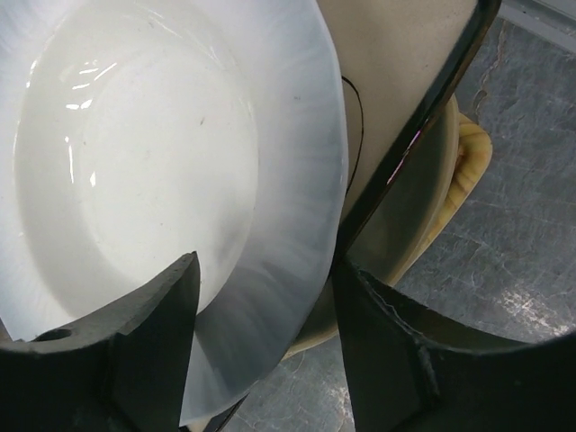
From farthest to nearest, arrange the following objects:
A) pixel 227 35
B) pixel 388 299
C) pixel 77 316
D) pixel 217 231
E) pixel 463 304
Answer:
1. pixel 463 304
2. pixel 77 316
3. pixel 217 231
4. pixel 227 35
5. pixel 388 299

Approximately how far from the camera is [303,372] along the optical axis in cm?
23.6

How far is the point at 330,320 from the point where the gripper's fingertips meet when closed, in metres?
0.036

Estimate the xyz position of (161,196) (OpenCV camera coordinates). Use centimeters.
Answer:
(-5.6, -0.9, 17.0)

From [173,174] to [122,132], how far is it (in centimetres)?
3.7

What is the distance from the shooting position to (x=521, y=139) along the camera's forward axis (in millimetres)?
199

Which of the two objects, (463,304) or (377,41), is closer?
(377,41)

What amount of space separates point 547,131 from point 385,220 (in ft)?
0.349

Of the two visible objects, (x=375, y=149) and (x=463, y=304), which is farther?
(x=463, y=304)

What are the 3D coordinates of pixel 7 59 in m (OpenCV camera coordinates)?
(-0.135, -0.075, 0.180)

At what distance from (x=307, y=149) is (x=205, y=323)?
0.070 meters

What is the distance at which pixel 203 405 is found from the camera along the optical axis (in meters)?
0.130

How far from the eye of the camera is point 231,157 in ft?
0.488

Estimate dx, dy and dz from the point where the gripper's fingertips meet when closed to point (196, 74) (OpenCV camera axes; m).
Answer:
(-0.028, -0.074, 0.005)

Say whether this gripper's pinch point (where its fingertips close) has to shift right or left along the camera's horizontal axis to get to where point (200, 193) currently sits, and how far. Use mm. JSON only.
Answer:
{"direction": "left", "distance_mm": 27}

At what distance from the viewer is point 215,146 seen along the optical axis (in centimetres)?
15.4

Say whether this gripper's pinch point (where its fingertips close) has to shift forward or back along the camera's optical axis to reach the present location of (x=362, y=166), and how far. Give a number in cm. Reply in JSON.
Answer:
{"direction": "back", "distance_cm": 1.9}

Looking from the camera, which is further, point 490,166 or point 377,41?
point 490,166

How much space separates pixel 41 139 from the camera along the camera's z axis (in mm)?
189

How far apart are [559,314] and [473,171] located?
0.084m

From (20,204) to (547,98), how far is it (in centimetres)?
26.9

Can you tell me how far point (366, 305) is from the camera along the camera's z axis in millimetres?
100

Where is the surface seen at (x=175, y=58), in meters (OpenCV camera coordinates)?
(-0.046, -0.065, 0.157)

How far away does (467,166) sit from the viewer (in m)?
0.165

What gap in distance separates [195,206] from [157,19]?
7.5 centimetres

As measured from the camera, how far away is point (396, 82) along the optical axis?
0.417ft

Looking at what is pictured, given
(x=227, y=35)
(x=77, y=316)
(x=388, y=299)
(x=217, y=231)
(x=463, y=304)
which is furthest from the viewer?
(x=463, y=304)
